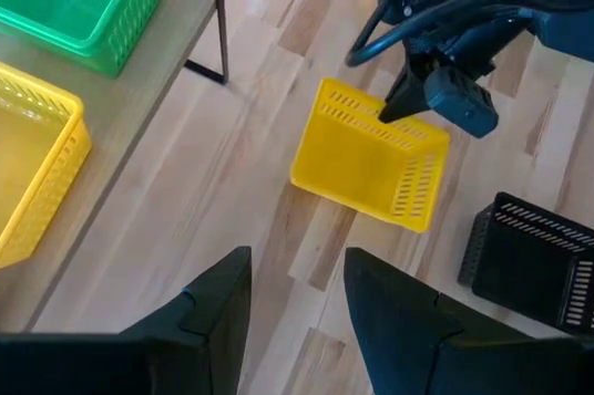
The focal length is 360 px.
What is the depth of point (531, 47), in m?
0.477
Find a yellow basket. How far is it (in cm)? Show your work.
Location: (369, 162)
Opposite edges: (306, 128), (439, 182)
Apparent size = sqrt((439 - 306)^2 + (182 - 128)^2) = 144 px
Physical size ≈ 15.5 cm
Depth = focal length * physical size / apparent size = 360 * 15.5 / 144 = 38.8 cm
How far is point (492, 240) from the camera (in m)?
0.418
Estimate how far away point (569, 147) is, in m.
0.453
